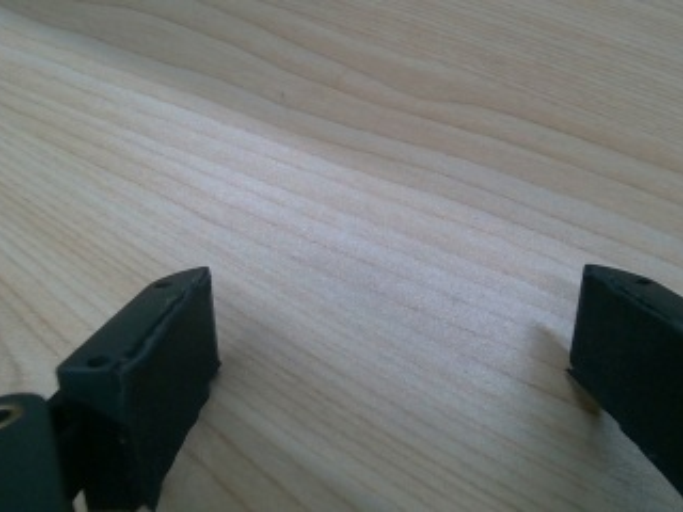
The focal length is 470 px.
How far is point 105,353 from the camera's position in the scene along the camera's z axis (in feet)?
0.197

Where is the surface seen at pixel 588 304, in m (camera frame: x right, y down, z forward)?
(0.045, 0.009, 0.083)

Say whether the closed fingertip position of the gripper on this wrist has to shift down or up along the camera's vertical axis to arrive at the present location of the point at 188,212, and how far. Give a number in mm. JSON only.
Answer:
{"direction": "up", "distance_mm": 18}

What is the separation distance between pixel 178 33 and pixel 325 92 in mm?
60

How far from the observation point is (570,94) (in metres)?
0.143

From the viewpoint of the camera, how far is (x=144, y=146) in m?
0.136

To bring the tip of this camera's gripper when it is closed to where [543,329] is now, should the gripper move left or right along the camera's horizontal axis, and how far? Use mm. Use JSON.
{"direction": "right", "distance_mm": 35}

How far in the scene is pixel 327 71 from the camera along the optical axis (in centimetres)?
15.0

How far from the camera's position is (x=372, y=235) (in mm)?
119

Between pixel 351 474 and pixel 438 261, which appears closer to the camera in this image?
pixel 351 474

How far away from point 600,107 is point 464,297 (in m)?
0.081

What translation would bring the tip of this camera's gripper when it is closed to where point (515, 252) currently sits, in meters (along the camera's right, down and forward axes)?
(0.032, -0.007, 0.004)

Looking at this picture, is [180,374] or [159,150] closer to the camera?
[180,374]

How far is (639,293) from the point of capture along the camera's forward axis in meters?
0.073

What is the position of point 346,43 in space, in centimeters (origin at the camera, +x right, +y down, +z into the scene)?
(0.2, -7.2, 15.6)

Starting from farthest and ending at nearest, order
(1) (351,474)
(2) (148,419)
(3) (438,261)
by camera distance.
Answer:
1. (3) (438,261)
2. (1) (351,474)
3. (2) (148,419)

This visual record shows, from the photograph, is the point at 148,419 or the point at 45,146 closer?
the point at 148,419

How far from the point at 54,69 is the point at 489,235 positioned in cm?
14.7

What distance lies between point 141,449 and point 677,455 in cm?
7.5

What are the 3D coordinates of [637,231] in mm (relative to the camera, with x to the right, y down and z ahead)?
(77, -6, 118)

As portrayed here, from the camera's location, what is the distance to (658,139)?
0.133m

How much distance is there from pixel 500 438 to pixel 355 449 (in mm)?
30

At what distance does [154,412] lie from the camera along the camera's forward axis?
2.55 inches

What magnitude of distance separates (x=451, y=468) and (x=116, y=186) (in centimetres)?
11.0

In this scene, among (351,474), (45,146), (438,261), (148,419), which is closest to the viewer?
(148,419)

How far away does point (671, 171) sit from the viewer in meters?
0.127

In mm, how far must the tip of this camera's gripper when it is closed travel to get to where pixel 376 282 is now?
3
